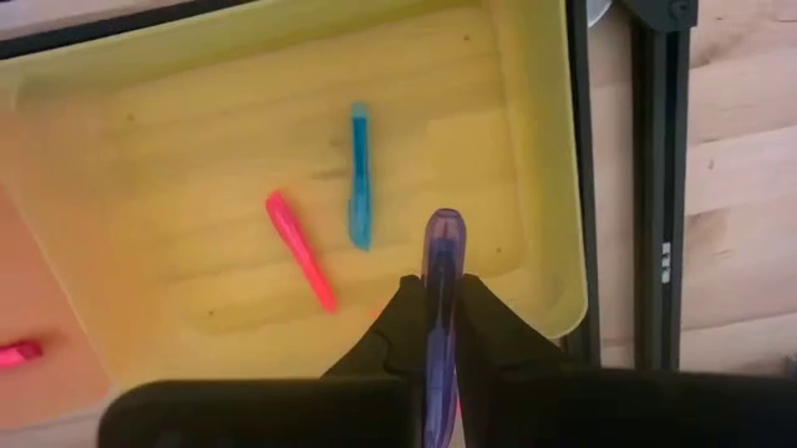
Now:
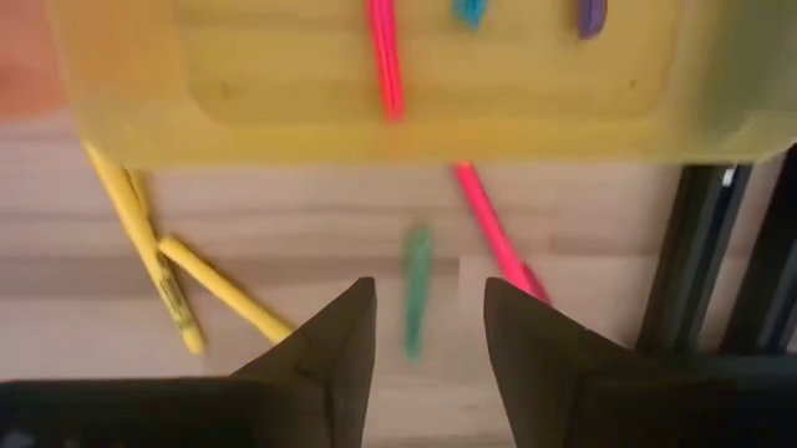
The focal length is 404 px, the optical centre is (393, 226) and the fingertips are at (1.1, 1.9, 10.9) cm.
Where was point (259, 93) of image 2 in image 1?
[235, 312]
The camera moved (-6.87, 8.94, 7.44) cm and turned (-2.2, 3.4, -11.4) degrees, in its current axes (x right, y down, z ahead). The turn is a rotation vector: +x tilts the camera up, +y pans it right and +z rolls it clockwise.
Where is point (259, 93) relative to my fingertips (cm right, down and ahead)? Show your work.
Match in image 1: (235, 312)
Lens distortion: small
Without the rotation = (235, 312) rotated by (2.2, -3.4, 11.4) degrees = (195, 262)
Parallax in y = 262 - 93 = 169 px
Pixels from centre = 262 - 226 = 36 px
Depth = (focal length · move down - pixels from centre · move ahead) / parallax = (404 · 8.94 - 36 · 7.44) / 169 = (3611.76 - 267.84) / 169 = 3343.92 / 169 = 19.8 cm
Right of the camera = (x - centre x) · depth / focal length = (259 - 393) · 19.8 / 404 = -6.6 cm
Down from the camera = (y - centre y) · depth / focal length = (93 - 226) · 19.8 / 404 = -6.5 cm
From the fingertips = (right, down, depth) - fingertips = (-6.6, -6.5, 19.8) - (1.1, 1.9, 10.9) = (-7.7, -8.4, 8.9) cm
Between the fingers? no
